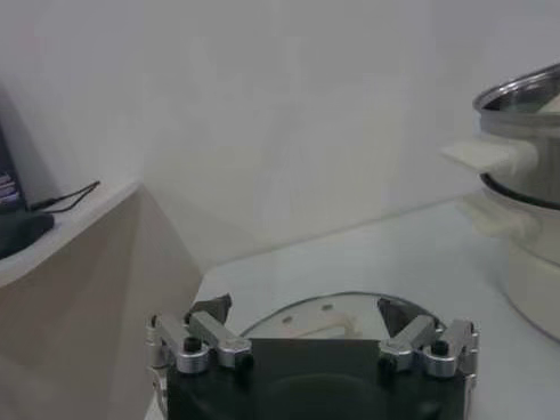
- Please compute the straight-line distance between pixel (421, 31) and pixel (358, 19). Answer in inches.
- 4.0 in
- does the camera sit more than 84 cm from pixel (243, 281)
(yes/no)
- No
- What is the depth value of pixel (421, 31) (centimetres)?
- 58.0 cm
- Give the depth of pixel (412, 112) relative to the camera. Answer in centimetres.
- 62.4 cm
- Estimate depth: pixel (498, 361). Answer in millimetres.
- 340 mm
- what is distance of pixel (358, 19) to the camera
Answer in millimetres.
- 581 mm
